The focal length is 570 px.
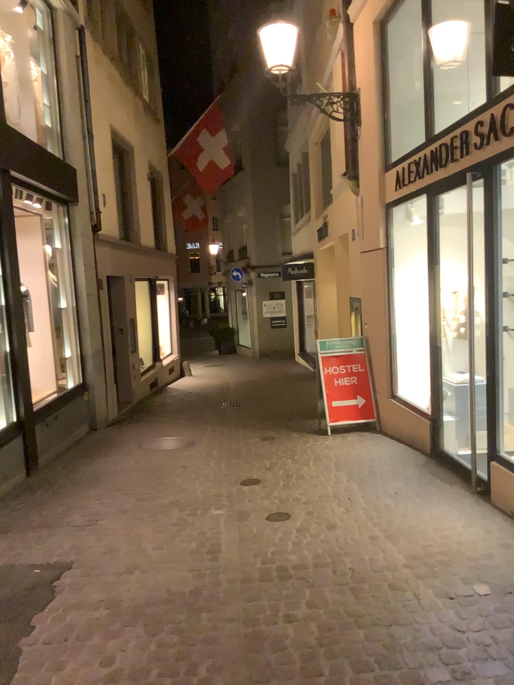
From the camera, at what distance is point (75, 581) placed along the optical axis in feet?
10.9

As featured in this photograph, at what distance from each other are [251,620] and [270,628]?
0.12m

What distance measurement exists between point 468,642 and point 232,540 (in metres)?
1.70

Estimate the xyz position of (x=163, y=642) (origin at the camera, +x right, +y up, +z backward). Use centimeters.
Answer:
(-44, -146, -270)

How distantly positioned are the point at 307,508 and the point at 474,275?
214 centimetres

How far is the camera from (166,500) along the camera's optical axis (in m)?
4.74

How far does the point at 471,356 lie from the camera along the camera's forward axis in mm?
4277

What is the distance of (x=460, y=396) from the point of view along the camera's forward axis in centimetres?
447

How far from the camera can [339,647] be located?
2.58 m

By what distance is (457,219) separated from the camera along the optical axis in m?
4.35

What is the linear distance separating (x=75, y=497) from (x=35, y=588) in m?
1.67

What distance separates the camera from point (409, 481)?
15.4 feet

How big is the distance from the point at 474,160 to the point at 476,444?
2115mm

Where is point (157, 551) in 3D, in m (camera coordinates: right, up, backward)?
(-0.64, -1.41, -3.71)

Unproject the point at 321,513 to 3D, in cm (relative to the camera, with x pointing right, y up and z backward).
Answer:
(49, -133, -423)

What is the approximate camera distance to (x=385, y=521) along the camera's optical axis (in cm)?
398

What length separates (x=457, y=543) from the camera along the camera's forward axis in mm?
3555
